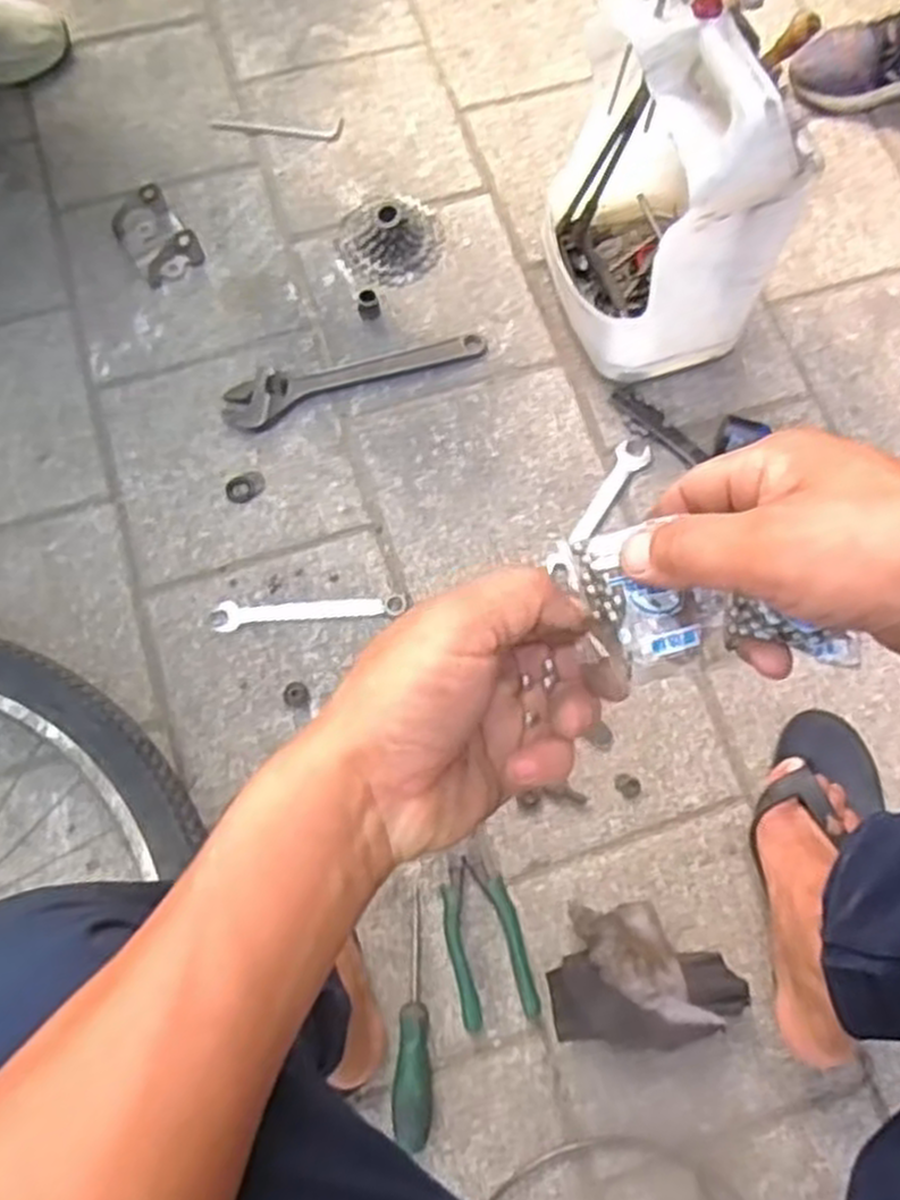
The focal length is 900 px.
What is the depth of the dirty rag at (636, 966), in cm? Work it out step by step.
Edge pixels: (547, 981), (745, 981)
Real size parallel to the image plane ≈ 15.9 cm
Size in the image = 745 − 547 = 198 px
Depth = focal length × real size ÷ size in the image = 900 × 15.9 ÷ 198 = 72.3 cm
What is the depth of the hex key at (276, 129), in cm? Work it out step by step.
Edge pixels: (211, 128), (344, 128)
Real size parallel to the image plane ≈ 15.8 cm
Size in the image = 344 − 211 = 133 px
Depth = focal length × real size ÷ size in the image = 900 × 15.8 ÷ 133 = 106.9 cm
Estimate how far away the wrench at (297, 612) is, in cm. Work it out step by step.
Edge pixels: (210, 619), (407, 600)
Real size parallel to the image plane ≈ 18.6 cm
Size in the image = √((407 − 210)² + (619 − 600)²) = 198 px
Depth = focal length × real size ÷ size in the image = 900 × 18.6 ÷ 198 = 84.5 cm
